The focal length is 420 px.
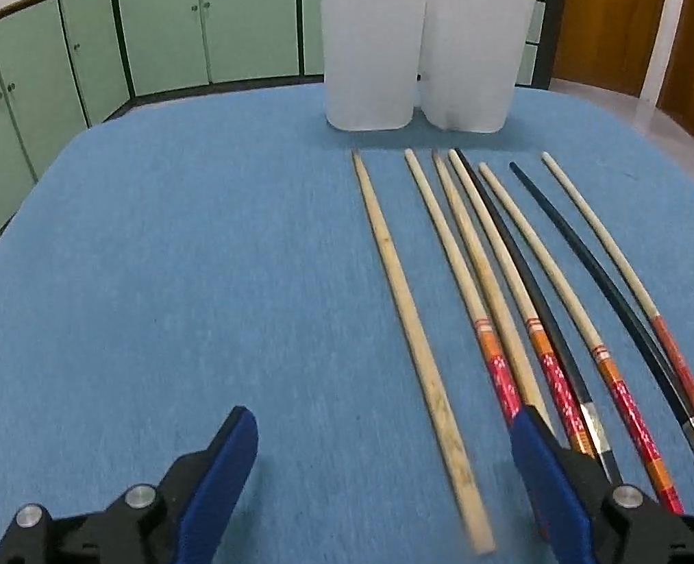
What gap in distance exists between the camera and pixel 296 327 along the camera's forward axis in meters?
0.169

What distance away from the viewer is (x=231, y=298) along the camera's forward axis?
0.596 ft

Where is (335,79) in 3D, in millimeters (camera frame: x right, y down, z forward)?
(-10, -142, 272)

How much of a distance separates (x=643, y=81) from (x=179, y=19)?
2807 mm

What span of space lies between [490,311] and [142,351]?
0.149 metres

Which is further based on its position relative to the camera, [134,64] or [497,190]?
[134,64]

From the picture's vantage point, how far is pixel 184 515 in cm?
6.9

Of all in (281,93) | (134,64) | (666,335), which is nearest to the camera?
(666,335)

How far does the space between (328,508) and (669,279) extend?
0.210m

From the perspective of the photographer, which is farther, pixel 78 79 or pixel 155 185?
pixel 78 79

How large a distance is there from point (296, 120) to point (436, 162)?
12.6 cm

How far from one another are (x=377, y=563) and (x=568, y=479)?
6.3 cm

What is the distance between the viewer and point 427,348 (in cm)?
15.6

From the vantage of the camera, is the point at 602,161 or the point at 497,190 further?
the point at 602,161

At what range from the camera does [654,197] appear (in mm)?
246

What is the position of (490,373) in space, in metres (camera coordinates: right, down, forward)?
(0.053, 0.034, 0.148)

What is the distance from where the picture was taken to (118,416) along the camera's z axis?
14.0cm

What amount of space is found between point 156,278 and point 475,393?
0.155 m

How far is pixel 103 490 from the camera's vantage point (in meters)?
0.118

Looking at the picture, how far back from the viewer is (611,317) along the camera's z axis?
16.6 cm

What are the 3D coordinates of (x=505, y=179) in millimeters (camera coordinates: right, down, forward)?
(100, -67, 250)

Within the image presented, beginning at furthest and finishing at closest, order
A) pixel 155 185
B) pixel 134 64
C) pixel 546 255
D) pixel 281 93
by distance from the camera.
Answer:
pixel 134 64
pixel 281 93
pixel 155 185
pixel 546 255

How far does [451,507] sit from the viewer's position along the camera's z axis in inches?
4.48
